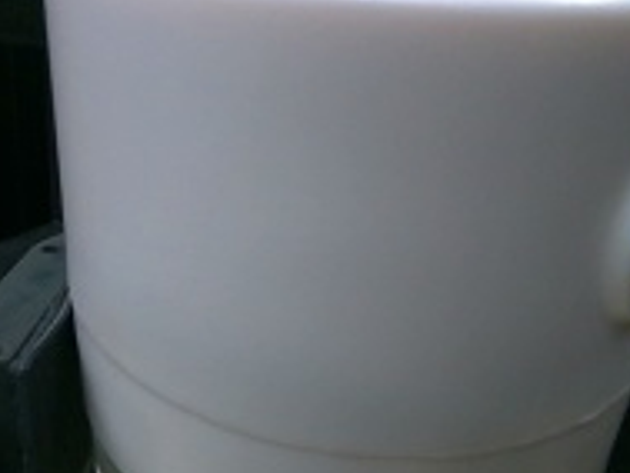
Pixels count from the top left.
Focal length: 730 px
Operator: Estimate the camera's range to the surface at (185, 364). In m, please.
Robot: 0.062
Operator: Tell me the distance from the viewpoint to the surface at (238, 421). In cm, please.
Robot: 6.2
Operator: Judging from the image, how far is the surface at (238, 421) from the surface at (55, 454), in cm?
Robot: 2.7
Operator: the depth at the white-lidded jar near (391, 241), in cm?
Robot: 5.3
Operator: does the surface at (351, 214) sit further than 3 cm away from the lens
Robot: Yes
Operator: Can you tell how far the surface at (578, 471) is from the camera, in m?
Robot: 0.073
